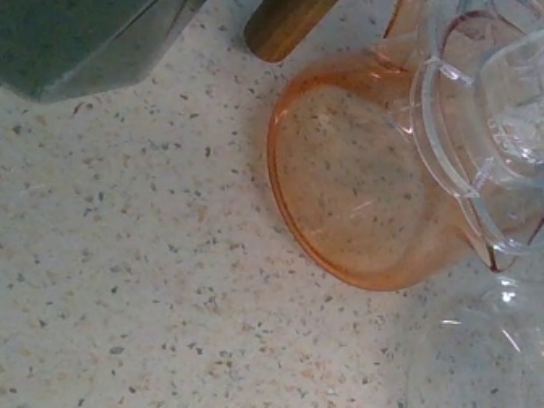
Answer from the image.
How far from the camera would you say the spot at (415, 144) is?

around 19.4 cm

Can you tell if the server located at (528, 402) is more than 66 cm away from the camera? Reply YES or NO.

NO

From the camera's viewpoint, is the spot at (457, 109) closer in than the spot at (420, 255)? Reply YES or NO.

YES

Depth reading at the spot at (510, 138)?

around 18.9 cm

